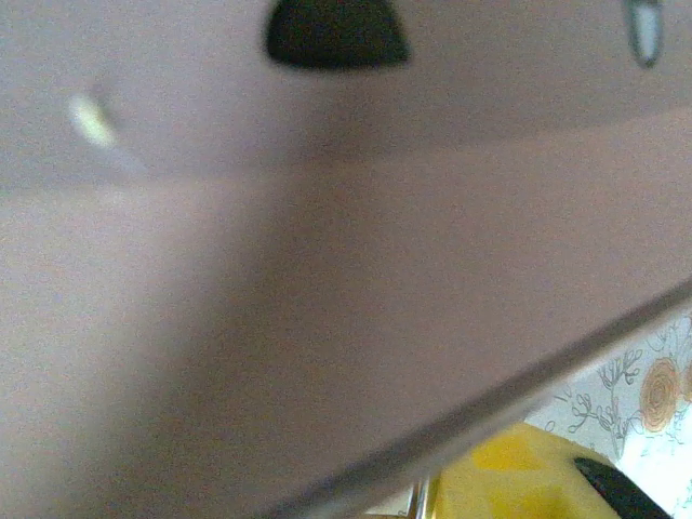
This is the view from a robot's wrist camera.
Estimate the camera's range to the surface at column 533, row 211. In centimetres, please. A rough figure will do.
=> Maybe 16 centimetres.
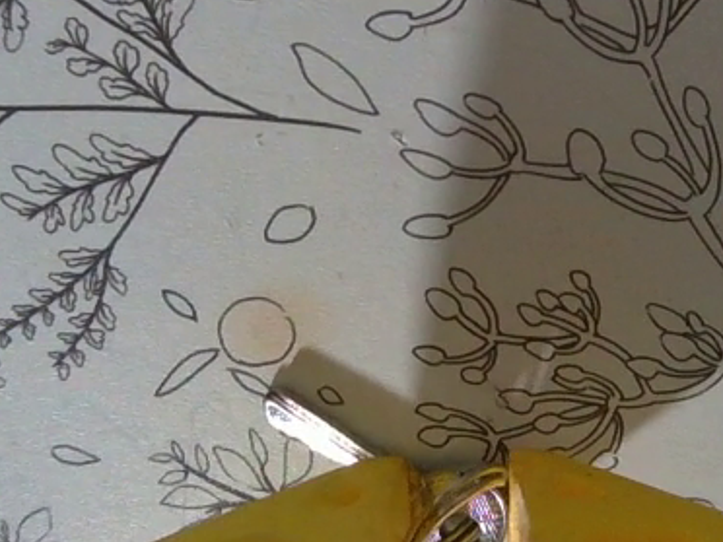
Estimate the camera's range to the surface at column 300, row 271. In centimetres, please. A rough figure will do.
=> Maybe 9 centimetres.
